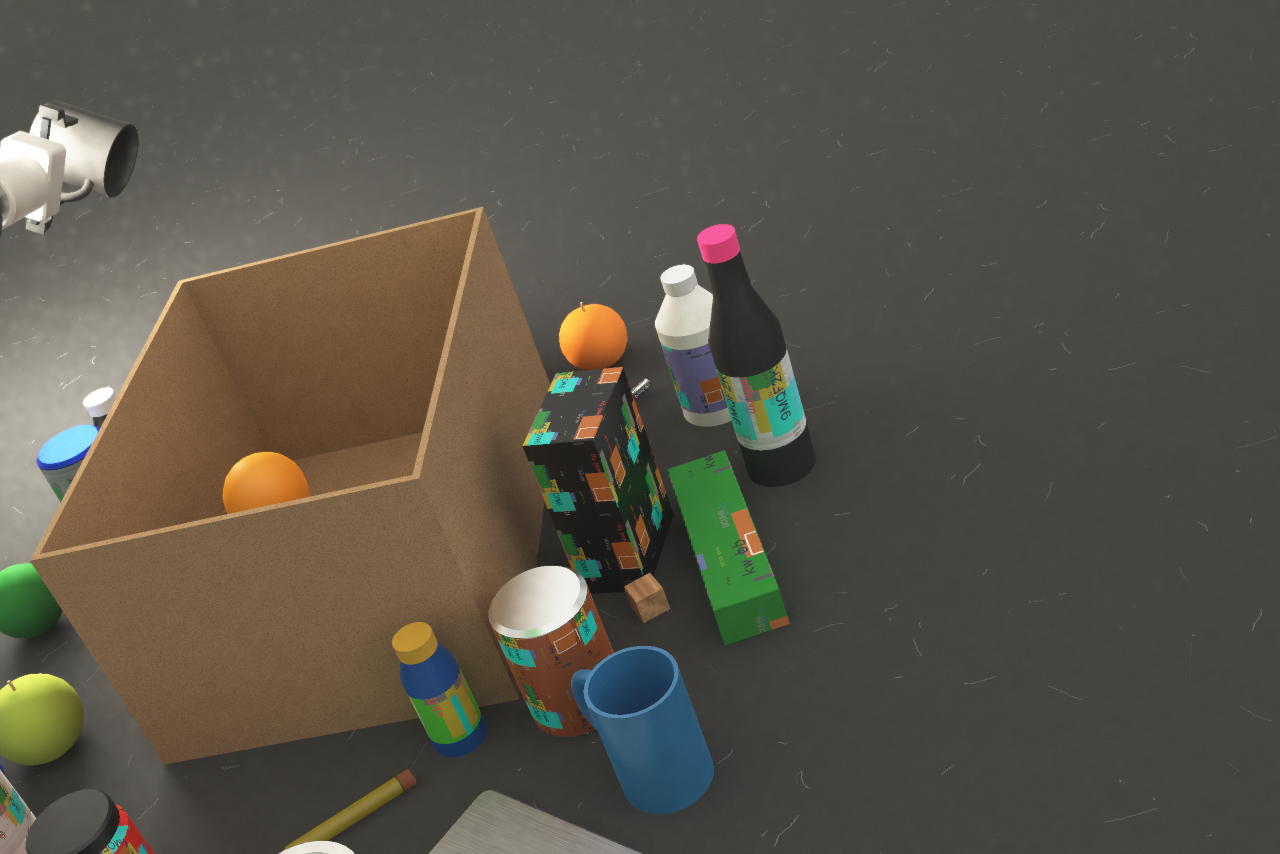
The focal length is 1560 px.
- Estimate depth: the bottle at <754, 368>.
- 1.25 m.
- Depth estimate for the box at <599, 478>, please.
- 1.19 m.
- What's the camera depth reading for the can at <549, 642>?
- 1.09 m.
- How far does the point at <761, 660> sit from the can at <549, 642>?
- 0.17 m.
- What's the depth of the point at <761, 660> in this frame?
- 1.16 m.
